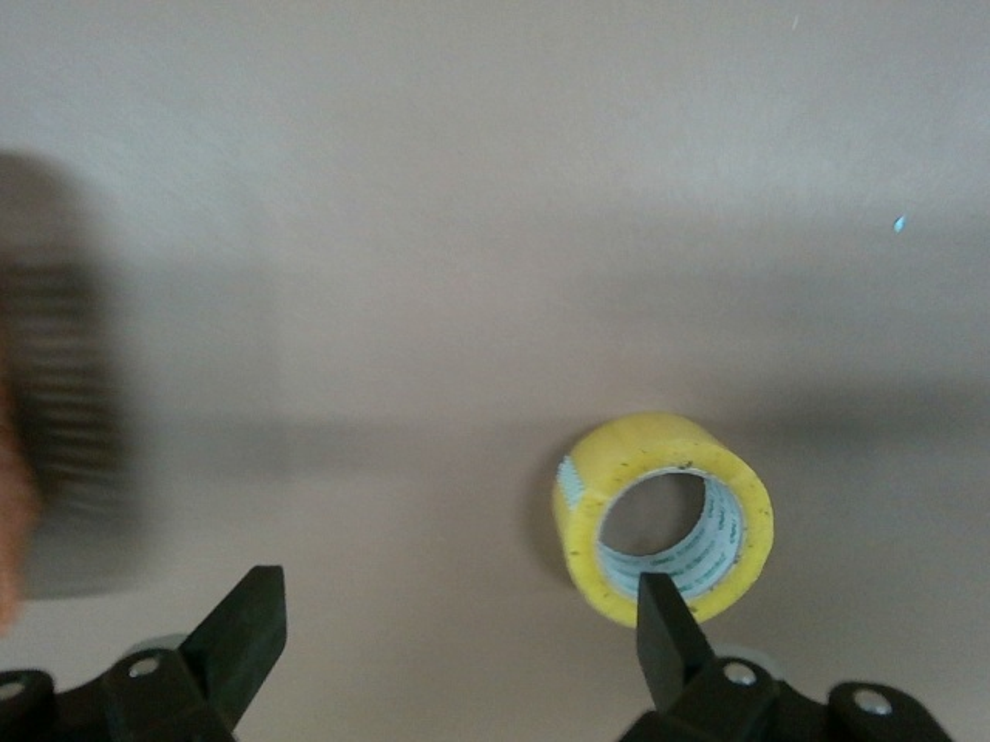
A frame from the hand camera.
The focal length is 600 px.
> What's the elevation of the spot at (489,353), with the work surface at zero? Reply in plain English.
It's 0.000m up.
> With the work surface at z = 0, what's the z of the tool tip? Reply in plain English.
The tips are 0.174m up.
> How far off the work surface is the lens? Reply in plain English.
The camera is at 0.320m.
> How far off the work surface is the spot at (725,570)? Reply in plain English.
It's 0.037m up.
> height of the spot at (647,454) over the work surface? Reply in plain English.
It's 0.045m up.
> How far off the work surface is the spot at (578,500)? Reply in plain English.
It's 0.044m up.
